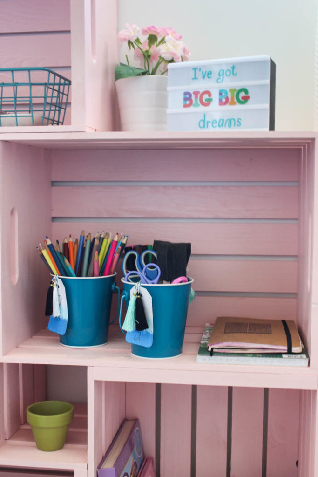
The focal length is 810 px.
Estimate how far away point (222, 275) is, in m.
1.759
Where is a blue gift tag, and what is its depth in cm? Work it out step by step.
Position in the image: (145, 333)
Edge pixels: (141, 345), (145, 289)
Size in the image = sqrt((145 - 141)^2 + (345 - 289)^2) = 56 px
True size ≈ 10.7 cm
Distance = focal length * true size / size in the image = 810 * 10.7 / 56 = 154.8 cm
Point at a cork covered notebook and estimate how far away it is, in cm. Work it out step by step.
Position in the image: (254, 335)
Edge pixels: (211, 333), (299, 337)
Size in the image = sqrt((299 - 211)^2 + (337 - 333)^2) = 88 px
True size ≈ 17.0 cm
Distance = focal length * true size / size in the image = 810 * 17.0 / 88 = 156.5 cm
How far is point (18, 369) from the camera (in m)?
1.677
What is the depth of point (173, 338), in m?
1.530
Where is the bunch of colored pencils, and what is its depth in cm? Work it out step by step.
Position in the image: (84, 255)
Edge pixels: (42, 259), (123, 250)
Size in the image = sqrt((123 - 42)^2 + (259 - 250)^2) = 81 px
True size ≈ 16.3 cm
Distance = focal length * true size / size in the image = 810 * 16.3 / 81 = 163.0 cm
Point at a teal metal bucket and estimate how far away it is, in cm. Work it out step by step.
Position in the image: (164, 318)
Edge pixels: (161, 357), (167, 283)
Size in the image = sqrt((167 - 161)^2 + (357 - 283)^2) = 74 px
True size ≈ 13.9 cm
Distance = focal length * true size / size in the image = 810 * 13.9 / 74 = 152.1 cm
